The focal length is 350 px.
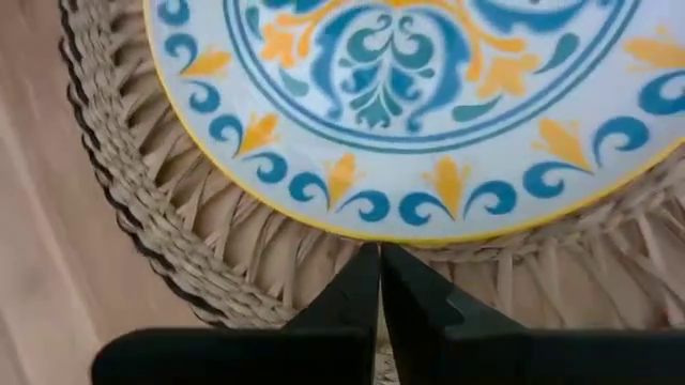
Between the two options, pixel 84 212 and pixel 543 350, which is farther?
pixel 84 212

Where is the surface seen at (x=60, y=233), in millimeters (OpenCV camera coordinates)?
(-146, 20, 176)

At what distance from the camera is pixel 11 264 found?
18.3 centimetres

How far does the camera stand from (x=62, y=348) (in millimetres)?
172

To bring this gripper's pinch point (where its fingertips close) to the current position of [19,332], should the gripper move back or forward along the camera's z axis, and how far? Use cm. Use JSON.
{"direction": "forward", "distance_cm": 7.0}

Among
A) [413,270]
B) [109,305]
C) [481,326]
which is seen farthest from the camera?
[109,305]

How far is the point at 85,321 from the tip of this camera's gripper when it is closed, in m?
0.158

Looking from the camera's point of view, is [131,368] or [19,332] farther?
[19,332]

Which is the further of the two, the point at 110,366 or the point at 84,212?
the point at 84,212

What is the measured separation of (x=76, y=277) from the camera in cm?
17.2

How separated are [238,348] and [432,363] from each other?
0.134 feet

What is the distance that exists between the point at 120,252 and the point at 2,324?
8.5cm

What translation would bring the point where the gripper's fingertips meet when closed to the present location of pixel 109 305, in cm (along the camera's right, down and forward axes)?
(-12.5, 3.5, 5.7)

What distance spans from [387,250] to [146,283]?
0.125 meters

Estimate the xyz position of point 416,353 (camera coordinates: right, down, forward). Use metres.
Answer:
(0.014, 0.032, 0.070)

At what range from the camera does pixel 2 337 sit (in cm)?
18.1

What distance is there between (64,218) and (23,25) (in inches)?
4.22

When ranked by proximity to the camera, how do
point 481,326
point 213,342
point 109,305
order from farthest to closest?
point 109,305
point 481,326
point 213,342

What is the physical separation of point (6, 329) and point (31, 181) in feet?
0.259

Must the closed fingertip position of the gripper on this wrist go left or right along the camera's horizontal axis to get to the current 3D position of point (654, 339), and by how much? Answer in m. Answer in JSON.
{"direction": "right", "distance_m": 0.020}

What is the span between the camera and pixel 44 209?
179mm

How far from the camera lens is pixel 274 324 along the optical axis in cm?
13.9

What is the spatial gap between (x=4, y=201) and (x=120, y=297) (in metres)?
0.092

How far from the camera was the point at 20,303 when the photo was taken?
181 millimetres

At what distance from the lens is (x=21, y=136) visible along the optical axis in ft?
0.602

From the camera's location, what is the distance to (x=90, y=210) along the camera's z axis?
17.1 cm

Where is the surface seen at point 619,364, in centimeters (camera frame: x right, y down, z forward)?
(2.8, 1.7, 3.5)
